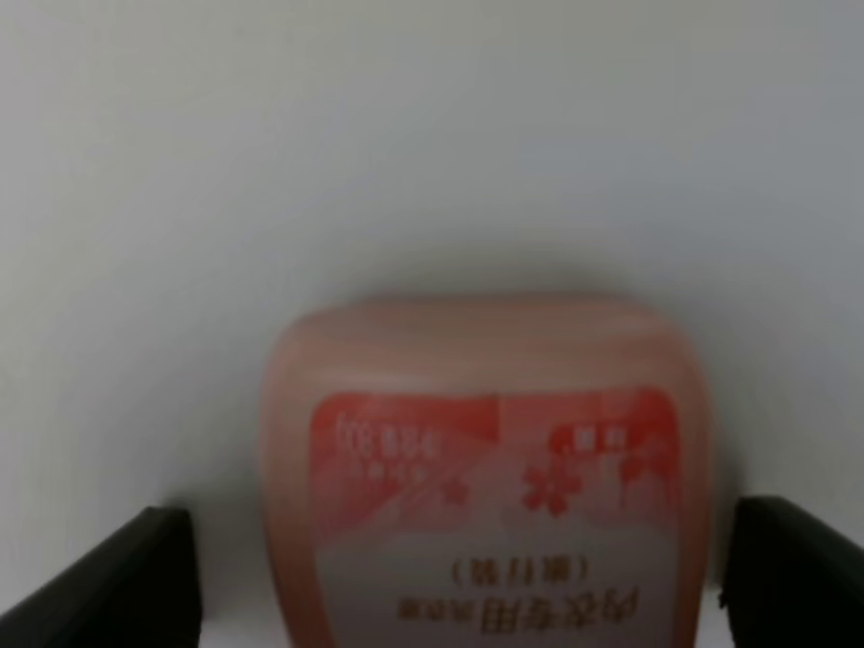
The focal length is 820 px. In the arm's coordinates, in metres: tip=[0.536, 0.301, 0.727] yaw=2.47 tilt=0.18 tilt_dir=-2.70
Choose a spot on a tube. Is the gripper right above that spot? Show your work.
Tube: at (486, 471)
Spot straight below the gripper: (461, 530)
Error right in the image ≈ -0.001 m
Error up in the image ≈ 0.022 m
Image right, in the arm's axes = (cos(yaw), sin(yaw)) = (cos(2.47), sin(2.47)) = (-0.783, 0.622)
Image up, in the arm's axes = (-sin(yaw), cos(yaw)) = (-0.622, -0.783)
Move = error right · image right + error up · image up = -0.001 · (-0.783, 0.622) + 0.022 · (-0.622, -0.783) = (-0.013, -0.018) m
Target = tip + move = (0.536, 0.301) + (-0.013, -0.018) = (0.523, 0.283) m
Distance to move = √((-0.013)² + (-0.018)²) = 0.022 m
Lined up (within 0.02 m)? 0.022 ≥ 0.02, so no
